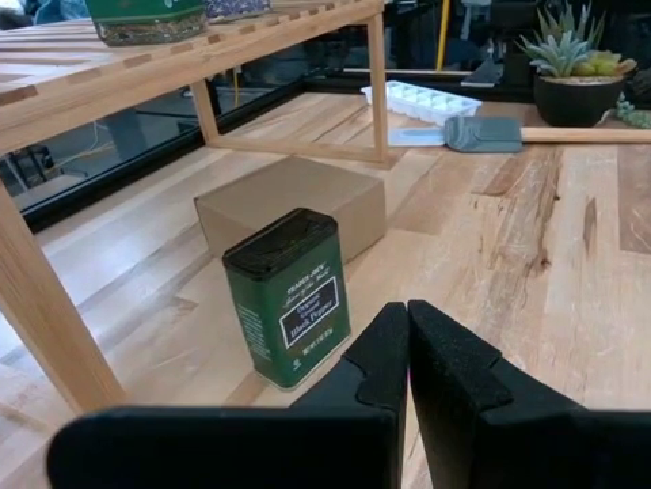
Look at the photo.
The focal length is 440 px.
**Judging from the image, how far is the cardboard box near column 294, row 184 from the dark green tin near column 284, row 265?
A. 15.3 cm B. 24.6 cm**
A. 15.3 cm

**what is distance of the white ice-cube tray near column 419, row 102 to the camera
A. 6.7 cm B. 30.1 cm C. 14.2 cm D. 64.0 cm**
D. 64.0 cm

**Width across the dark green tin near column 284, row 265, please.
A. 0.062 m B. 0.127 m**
A. 0.062 m

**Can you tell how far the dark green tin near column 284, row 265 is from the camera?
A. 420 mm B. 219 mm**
B. 219 mm

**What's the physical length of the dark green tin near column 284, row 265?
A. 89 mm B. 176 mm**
A. 89 mm

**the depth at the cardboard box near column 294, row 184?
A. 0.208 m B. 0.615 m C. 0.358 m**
C. 0.358 m

